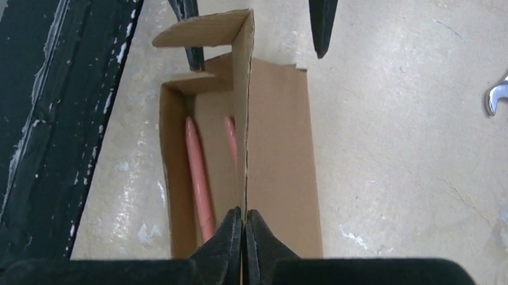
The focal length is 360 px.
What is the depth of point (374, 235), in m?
0.301
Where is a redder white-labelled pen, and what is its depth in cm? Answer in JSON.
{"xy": [195, 158], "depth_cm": 30.6}
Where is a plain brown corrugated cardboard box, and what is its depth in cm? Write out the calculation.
Location: (215, 93)
Edges: (161, 144), (311, 130)
Apparent size = sqrt((311 - 161)^2 + (144 - 130)^2) = 151 px
Physical size: about 13.0 cm
Distance = focal length * physical size / apparent size = 360 * 13.0 / 151 = 31.0 cm
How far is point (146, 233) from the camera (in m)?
0.302
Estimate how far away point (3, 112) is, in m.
0.301
